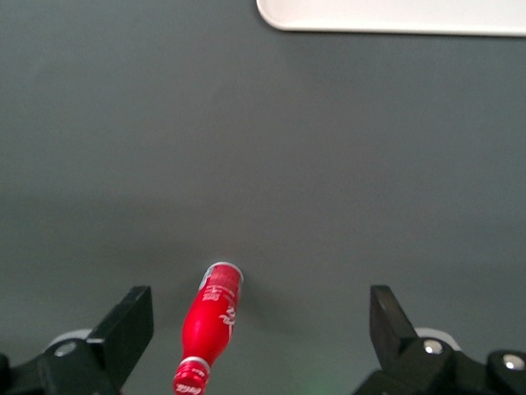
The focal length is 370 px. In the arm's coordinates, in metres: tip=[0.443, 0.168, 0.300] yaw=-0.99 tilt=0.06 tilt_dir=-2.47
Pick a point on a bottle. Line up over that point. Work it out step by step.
Bottle: at (211, 326)
Spot straight below the gripper: (272, 163)
Offset right in the picture: about -0.061 m
Offset up in the picture: about -0.143 m
Picture right, in the arm's axes = (cos(yaw), sin(yaw)) = (cos(-0.99), sin(-0.99)) = (0.549, -0.836)
Picture up, in the arm's axes = (-sin(yaw), cos(yaw)) = (0.836, 0.549)
Move = offset right * picture right + offset up * picture up = -0.061 * (0.549, -0.836) + (-0.143) * (0.836, 0.549) = (-0.153, -0.028) m
New position = tip + move = (0.443, 0.168) + (-0.153, -0.028) = (0.290, 0.140) m
Distance to move = sqrt((-0.153)^2 + (-0.028)^2) = 0.156 m
Lined up before the move (within 0.02 m)? 0.156 >= 0.02, so no
